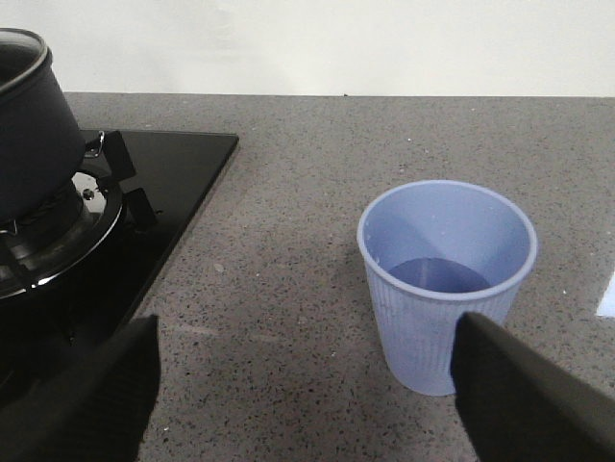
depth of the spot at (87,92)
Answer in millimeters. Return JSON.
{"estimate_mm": 639}
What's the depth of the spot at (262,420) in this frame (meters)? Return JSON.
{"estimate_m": 0.278}
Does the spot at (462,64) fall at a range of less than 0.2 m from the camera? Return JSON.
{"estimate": false}
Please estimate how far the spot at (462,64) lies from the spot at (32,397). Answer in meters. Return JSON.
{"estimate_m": 0.514}
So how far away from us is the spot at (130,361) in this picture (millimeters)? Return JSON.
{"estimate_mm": 93}
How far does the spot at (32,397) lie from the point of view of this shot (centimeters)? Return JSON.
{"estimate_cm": 7.6}
